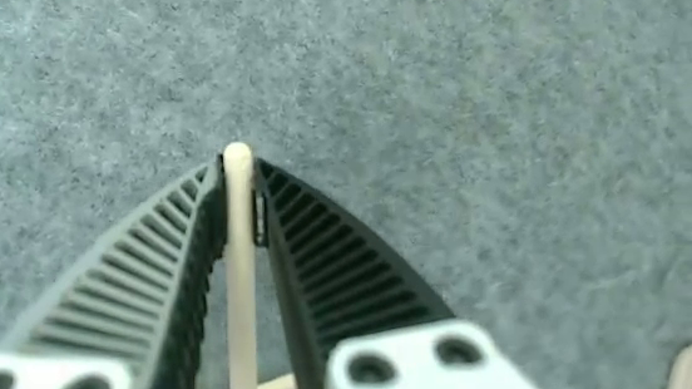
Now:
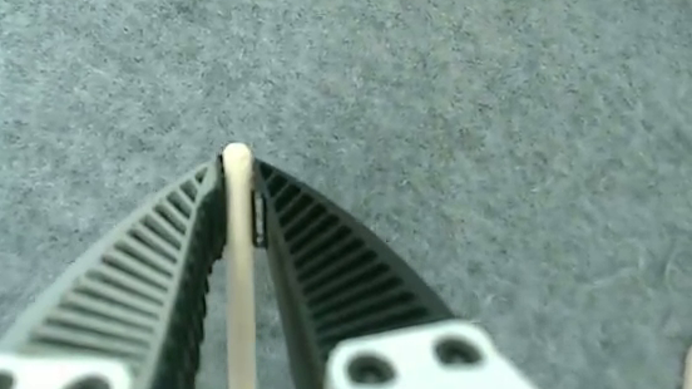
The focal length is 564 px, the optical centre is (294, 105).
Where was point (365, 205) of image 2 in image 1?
[386, 180]
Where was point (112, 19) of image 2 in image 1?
out of view
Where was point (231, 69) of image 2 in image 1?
[267, 28]
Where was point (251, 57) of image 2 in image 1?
[288, 18]
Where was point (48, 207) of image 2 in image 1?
[72, 148]
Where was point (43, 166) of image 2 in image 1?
[70, 105]
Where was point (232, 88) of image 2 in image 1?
[267, 47]
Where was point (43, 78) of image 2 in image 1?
[77, 15]
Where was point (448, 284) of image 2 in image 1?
[457, 267]
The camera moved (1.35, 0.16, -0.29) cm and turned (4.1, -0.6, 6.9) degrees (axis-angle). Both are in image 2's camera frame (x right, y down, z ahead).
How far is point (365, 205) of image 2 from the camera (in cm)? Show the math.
Match in image 1: (386, 180)
Lens distortion: small
Without the rotation = (386, 180) rotated by (-4.1, 0.6, -6.9) degrees = (404, 209)
Parallax in x = 404 - 365 = 39 px
Pixels from centre = 404 - 294 = 110 px
Depth = (focal length * move right - pixels from centre * move ahead) / parallax = (564 * 1.35 - 110 * (-0.29)) / 39 = (761.4 - (-31.9)) / 39 = 793.3 / 39 = 20.3 cm
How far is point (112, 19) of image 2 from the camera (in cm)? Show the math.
Match in image 1: out of view, so can't triangulate
Depth ≈ 21.7 cm
